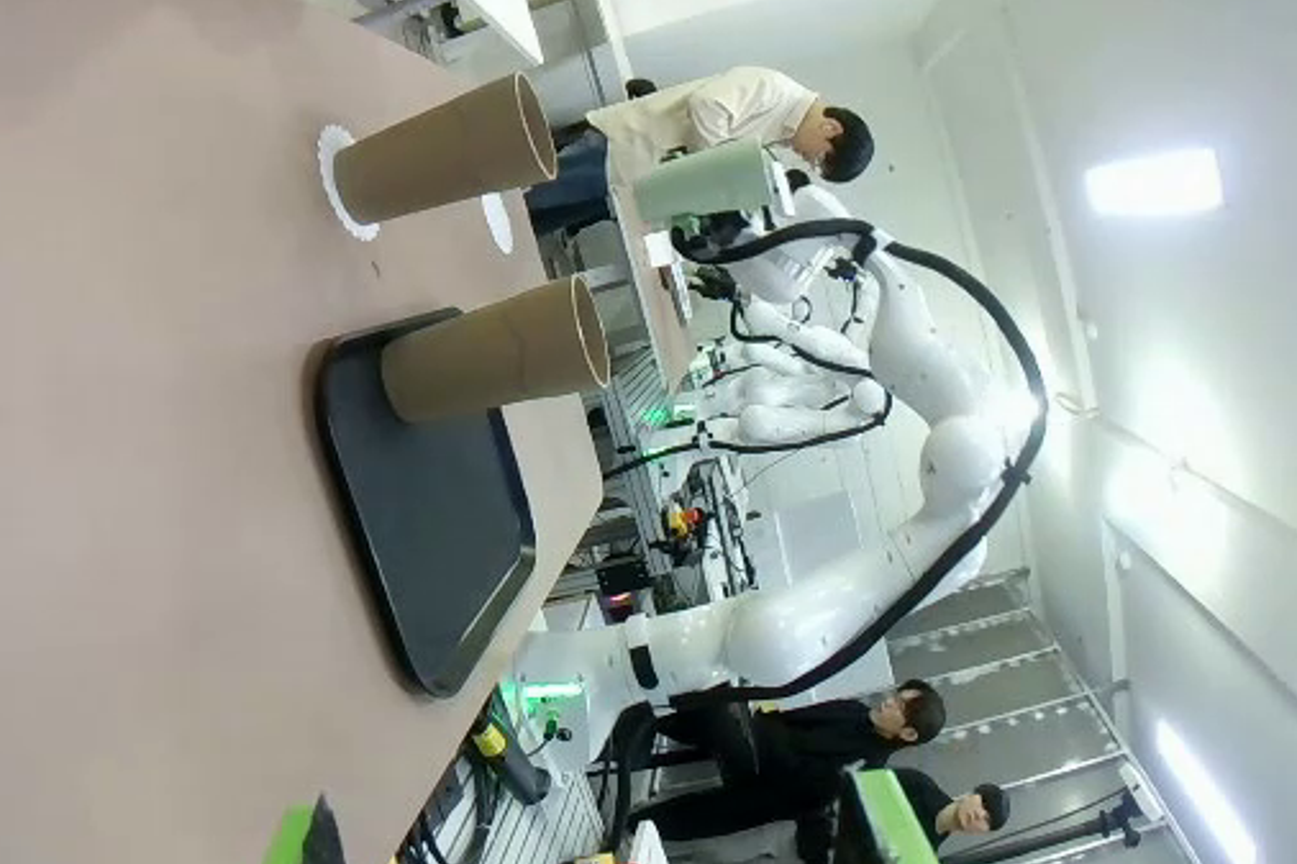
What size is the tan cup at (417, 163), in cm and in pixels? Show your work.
True size: about 16.5 cm
Edges: (338, 190), (545, 121)
Size in pixels = sqrt((545 - 338)^2 + (190 - 121)^2) = 218 px
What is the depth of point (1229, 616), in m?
3.042
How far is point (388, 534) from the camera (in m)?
0.631
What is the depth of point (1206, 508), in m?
3.125
